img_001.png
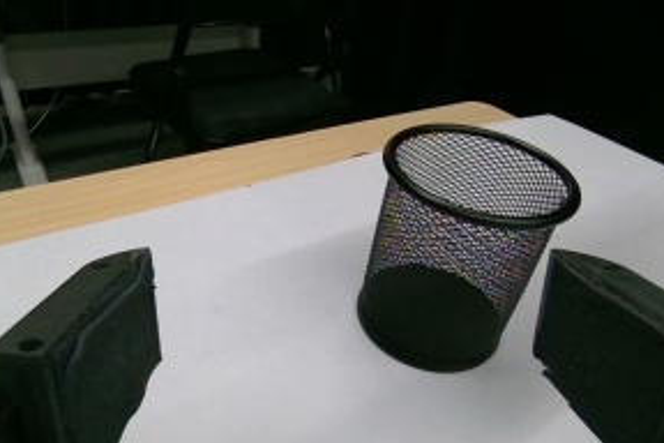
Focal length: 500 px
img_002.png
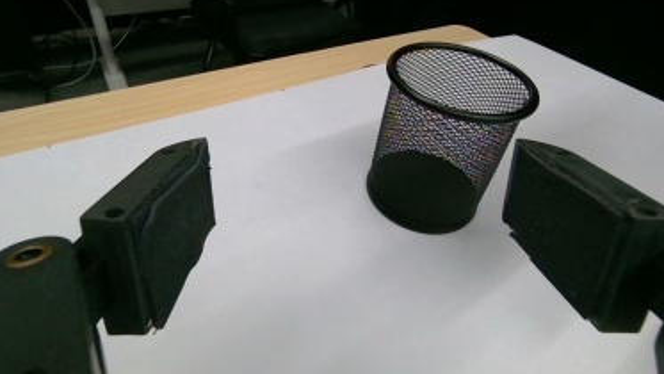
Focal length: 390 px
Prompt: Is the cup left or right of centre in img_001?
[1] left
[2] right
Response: 2

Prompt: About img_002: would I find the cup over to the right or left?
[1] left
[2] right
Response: 2

